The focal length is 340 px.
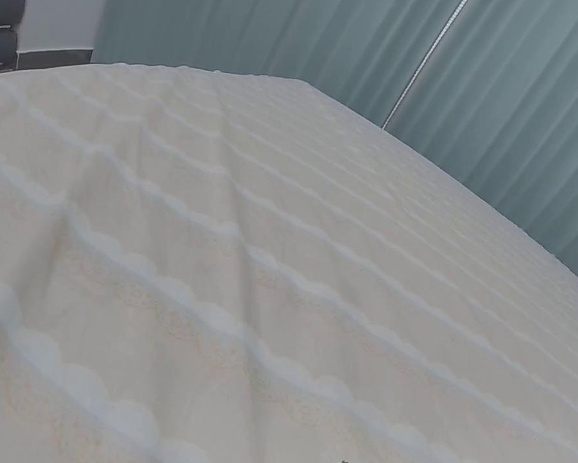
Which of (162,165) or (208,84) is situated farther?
(208,84)

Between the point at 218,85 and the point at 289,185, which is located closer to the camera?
the point at 289,185

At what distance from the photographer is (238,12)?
5.164ft

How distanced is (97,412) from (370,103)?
1.540 meters

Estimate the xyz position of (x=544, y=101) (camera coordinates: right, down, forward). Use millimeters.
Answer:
(1010, -591, 1131)

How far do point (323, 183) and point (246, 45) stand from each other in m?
1.484

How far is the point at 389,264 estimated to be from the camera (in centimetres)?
33.7

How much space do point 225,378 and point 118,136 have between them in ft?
0.882

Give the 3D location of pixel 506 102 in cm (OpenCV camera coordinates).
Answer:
(86.5, -57.5, 120.3)

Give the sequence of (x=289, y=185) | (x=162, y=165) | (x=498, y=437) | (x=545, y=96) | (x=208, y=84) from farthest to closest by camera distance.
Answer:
(x=545, y=96), (x=208, y=84), (x=289, y=185), (x=162, y=165), (x=498, y=437)

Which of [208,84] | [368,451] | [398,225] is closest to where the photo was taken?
[368,451]

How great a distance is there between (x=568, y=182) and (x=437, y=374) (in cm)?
150.2

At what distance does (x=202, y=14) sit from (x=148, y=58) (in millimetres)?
484

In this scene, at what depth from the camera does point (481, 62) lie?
1.197 metres

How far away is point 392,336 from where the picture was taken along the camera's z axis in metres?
0.243

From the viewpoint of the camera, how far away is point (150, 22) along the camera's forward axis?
5.948ft

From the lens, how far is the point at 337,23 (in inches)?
55.06

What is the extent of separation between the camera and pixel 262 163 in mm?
407

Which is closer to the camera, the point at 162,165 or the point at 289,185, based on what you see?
the point at 162,165

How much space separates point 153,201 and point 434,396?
0.259 m

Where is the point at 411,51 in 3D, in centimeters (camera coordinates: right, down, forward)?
(47.8, -77.7, 130.8)

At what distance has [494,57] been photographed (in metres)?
1.169

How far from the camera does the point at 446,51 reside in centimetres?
124.5
